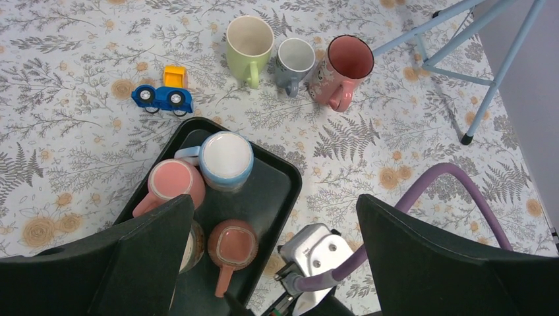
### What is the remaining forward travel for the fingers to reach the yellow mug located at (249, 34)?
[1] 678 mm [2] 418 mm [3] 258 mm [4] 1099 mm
[2]

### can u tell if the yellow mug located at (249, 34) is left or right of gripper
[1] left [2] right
[1]

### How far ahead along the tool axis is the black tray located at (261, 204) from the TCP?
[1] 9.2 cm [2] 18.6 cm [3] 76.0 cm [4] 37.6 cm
[2]

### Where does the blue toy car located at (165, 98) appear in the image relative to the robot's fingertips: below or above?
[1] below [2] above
[2]

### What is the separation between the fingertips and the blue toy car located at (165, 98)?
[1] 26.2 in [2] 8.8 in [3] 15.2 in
[3]

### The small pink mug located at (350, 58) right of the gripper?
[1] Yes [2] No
[1]

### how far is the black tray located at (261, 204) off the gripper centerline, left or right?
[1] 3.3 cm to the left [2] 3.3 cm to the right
[1]

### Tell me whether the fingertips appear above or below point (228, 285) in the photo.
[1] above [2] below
[1]

